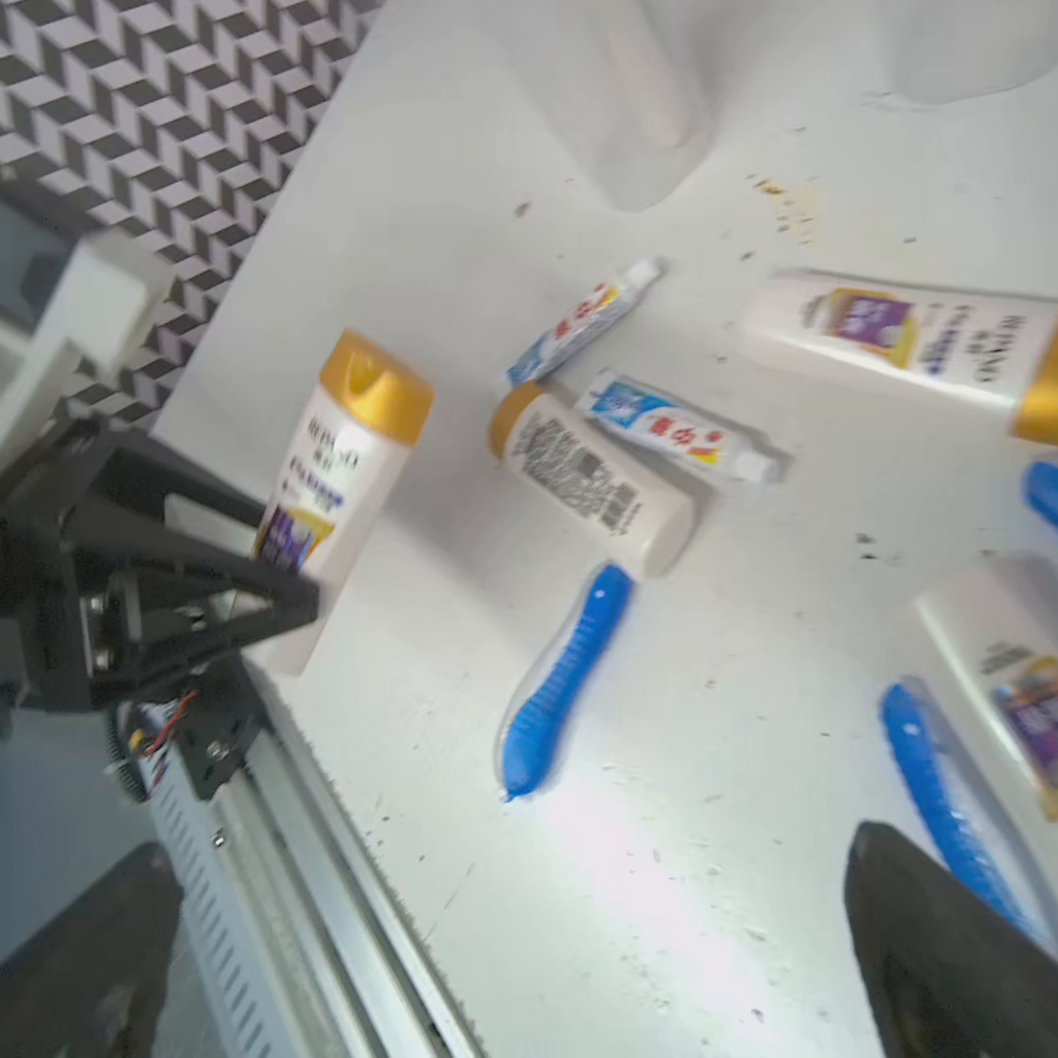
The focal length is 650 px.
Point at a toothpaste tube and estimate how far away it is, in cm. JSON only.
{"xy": [620, 405], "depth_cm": 31.1}
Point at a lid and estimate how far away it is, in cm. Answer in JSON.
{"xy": [529, 393], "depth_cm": 33.8}
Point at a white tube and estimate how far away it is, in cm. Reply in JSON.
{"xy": [1026, 360], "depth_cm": 20.9}
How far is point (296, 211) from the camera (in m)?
0.59
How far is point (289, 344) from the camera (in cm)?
52.6
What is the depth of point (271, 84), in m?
0.64
